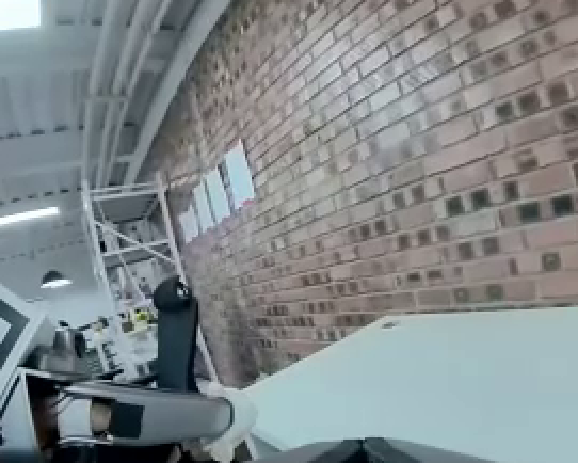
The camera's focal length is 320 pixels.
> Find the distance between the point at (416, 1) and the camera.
77 centimeters.
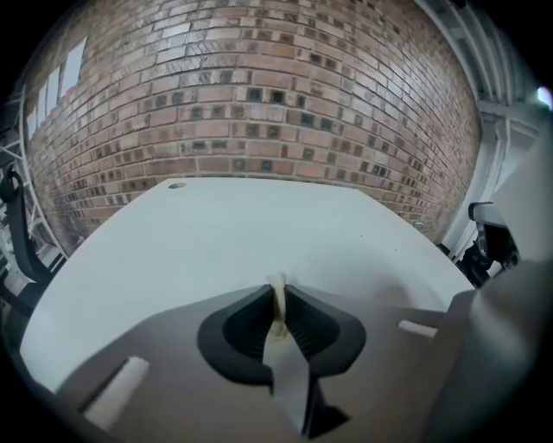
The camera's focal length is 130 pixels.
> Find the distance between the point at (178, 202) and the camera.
26 centimeters.
